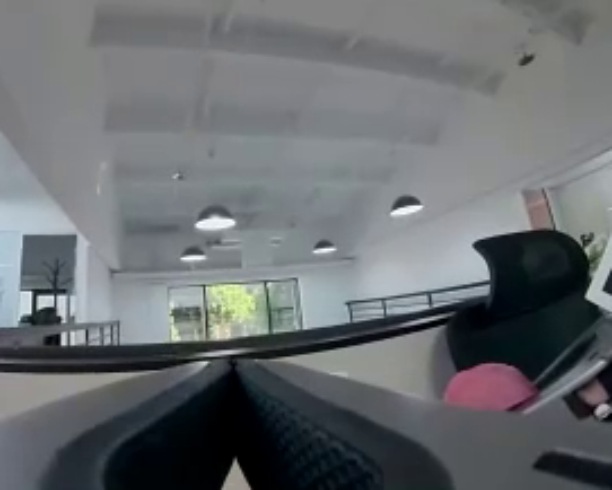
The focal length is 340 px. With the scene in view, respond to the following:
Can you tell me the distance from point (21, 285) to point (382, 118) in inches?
226.72

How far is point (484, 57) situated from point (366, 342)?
4.775 m

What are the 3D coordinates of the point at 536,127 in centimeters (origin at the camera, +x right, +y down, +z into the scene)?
(321.1, -148.2, 424.3)

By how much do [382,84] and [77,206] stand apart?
3.954 meters

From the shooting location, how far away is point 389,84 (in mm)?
4197

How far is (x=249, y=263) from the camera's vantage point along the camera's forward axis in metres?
6.512

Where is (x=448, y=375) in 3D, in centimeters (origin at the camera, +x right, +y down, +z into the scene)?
(29.7, 27.1, 69.6)

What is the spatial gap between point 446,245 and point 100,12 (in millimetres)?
5731

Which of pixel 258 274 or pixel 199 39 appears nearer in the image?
pixel 199 39

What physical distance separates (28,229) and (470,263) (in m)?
6.599

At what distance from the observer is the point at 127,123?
3.735m

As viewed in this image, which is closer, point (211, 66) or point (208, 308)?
point (211, 66)

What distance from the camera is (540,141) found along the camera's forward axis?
13.876ft

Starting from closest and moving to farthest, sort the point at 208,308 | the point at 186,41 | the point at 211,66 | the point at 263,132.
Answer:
1. the point at 186,41
2. the point at 211,66
3. the point at 263,132
4. the point at 208,308

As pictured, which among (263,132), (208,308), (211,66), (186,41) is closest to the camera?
(186,41)

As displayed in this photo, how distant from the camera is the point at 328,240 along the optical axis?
6901mm

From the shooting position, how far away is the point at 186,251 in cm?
607.8

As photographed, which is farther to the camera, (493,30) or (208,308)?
(208,308)

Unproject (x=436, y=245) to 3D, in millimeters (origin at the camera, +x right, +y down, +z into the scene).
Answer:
(2206, 28, 5784)

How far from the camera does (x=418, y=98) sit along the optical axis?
181.23 inches

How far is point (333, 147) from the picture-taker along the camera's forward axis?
527.5 centimetres

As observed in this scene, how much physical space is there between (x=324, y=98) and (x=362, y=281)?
378.5 centimetres

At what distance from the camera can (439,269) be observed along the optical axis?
18.679 ft
